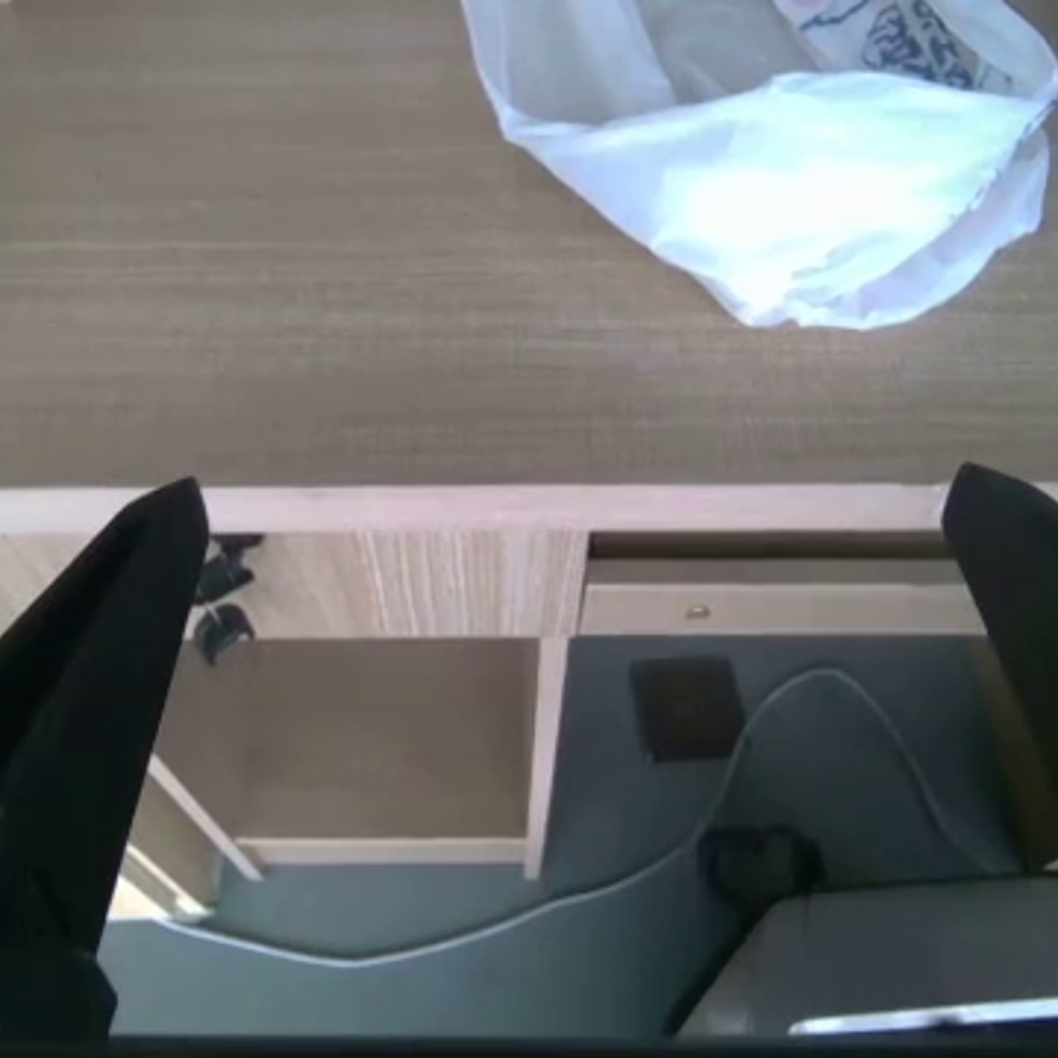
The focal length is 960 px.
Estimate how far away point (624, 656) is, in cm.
109.0
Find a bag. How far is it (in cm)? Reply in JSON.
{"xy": [777, 148], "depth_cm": 34.5}
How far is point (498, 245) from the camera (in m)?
0.42
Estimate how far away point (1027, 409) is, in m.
0.38
